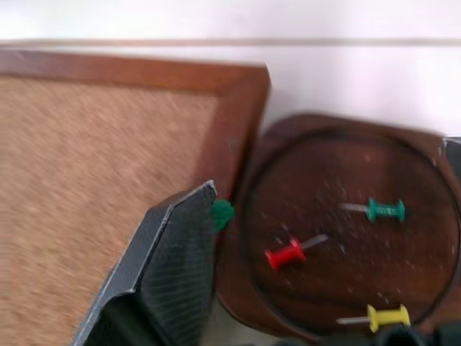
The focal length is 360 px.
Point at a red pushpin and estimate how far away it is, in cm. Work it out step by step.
Location: (291, 252)
Edge pixels: (270, 263), (326, 236)
Apparent size = sqrt((326 - 270)^2 + (263 - 236)^2) = 62 px
Physical size ≈ 2.4 cm
Distance = focal length * physical size / apparent size = 360 * 2.4 / 62 = 13.9 cm
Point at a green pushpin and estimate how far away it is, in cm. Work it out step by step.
Location: (376, 211)
Edge pixels: (348, 210), (404, 210)
Apparent size = 404 - 348 = 56 px
Physical size ≈ 2.2 cm
Distance = focal length * physical size / apparent size = 360 * 2.2 / 56 = 14.1 cm
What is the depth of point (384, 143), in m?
0.155
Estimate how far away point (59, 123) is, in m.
0.165
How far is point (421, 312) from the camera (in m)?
0.125
